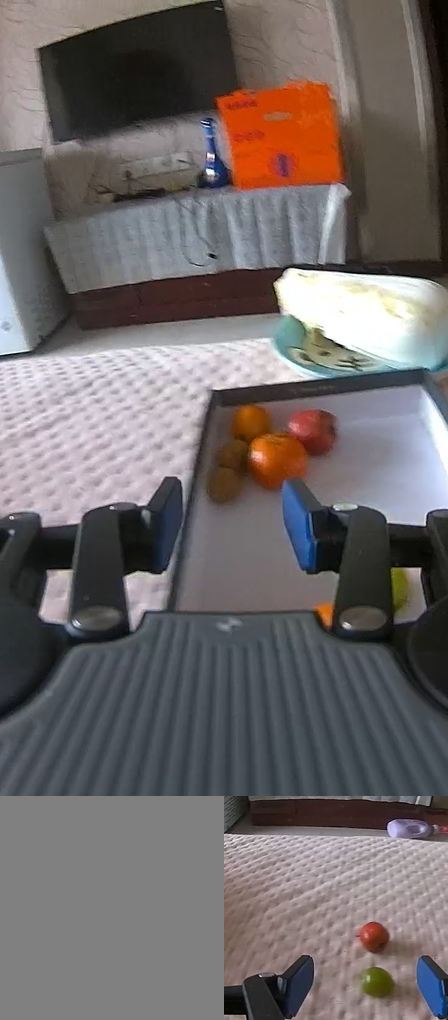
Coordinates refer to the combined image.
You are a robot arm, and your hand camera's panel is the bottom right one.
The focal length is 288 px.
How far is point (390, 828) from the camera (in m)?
1.742
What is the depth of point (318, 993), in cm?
25.2
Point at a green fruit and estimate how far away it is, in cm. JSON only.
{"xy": [376, 981], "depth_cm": 24.6}
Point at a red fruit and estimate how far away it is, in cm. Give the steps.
Position in the image: (373, 936)
Opposite edges: (362, 925), (385, 948)
Size in pixels = sqrt((385 - 362)^2 + (948 - 925)^2) = 33 px
Actual size ≈ 3.3 cm
Distance = focal length * actual size / size in pixels = 288 * 3.3 / 33 = 28.8 cm
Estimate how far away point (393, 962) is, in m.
0.292
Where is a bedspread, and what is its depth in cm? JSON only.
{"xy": [290, 892], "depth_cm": 38.4}
